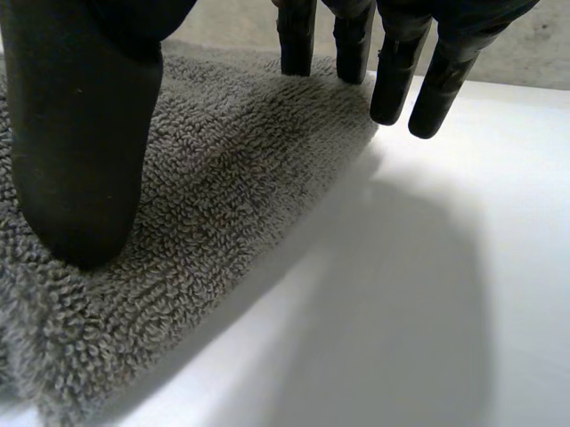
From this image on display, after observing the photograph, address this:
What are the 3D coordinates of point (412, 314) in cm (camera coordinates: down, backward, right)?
(5.6, -19.0, 7.1)

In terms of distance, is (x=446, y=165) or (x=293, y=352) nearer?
(x=293, y=352)

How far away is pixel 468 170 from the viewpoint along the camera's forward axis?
29.9cm

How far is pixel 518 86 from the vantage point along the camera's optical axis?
49.7 cm

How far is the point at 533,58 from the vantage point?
49.2 centimetres

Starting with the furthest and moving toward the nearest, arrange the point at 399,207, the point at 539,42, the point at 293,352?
the point at 539,42 → the point at 399,207 → the point at 293,352

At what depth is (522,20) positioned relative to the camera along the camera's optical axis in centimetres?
48.2

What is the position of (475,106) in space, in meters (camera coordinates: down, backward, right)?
(-0.127, -0.423, 0.235)

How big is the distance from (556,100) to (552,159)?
0.632 feet

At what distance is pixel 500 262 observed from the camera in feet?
0.713

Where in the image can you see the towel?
[223, 197]

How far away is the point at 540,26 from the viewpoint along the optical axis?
18.68 inches

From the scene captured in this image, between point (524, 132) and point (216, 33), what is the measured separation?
0.631 m

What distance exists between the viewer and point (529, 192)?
0.271 metres

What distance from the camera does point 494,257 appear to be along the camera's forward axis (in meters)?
0.221

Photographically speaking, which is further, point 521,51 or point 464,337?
point 521,51

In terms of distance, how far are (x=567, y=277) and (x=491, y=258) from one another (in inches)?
1.63

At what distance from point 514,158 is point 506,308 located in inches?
7.06
